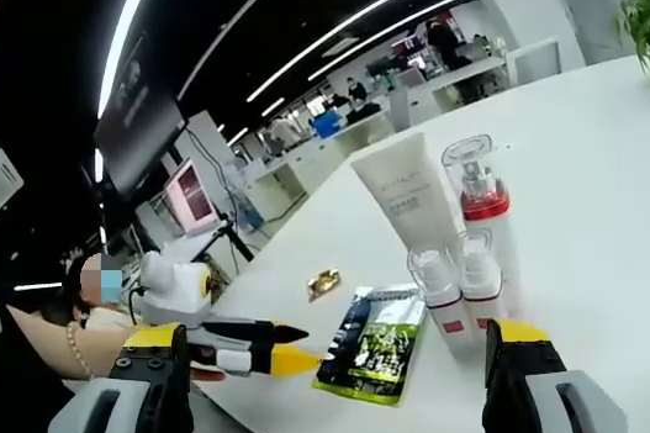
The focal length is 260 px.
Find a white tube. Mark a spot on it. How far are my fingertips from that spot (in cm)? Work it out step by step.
Where the fingertips would meet: pixel (356, 318), depth: about 12.8 cm
White tube: pixel (396, 173), depth: about 19.2 cm
Forward = object depth - fingertip depth = 19.2 - 12.8 = 6.4 cm
Right of the fingertips: about 3.5 cm
Down from the fingertips: about -8.4 cm
Straight-line distance = sqrt(forward^2 + right^2 + down^2) = sqrt(6.4^2 + 3.5^2 + (-8.4)^2) = 11.1 cm
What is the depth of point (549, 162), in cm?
33.6
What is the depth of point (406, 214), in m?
0.202
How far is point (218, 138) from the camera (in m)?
4.562
